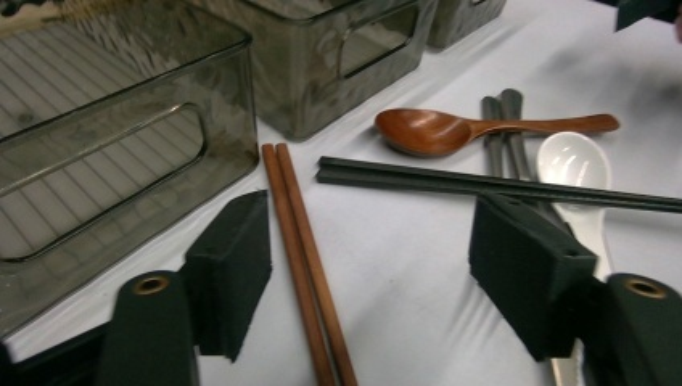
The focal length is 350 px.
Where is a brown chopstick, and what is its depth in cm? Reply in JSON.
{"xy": [290, 205], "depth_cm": 18.9}
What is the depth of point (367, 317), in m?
0.155
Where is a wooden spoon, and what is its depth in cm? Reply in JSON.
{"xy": [430, 132], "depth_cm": 22.0}
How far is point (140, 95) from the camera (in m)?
0.122
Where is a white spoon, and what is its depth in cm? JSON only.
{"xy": [575, 164], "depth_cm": 21.5}
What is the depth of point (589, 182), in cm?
20.9
